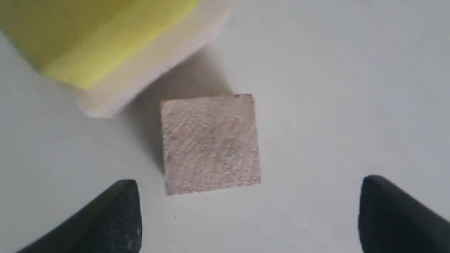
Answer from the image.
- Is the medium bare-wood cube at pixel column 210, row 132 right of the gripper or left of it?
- Left.
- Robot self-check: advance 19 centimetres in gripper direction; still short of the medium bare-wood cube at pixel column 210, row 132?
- Nope.
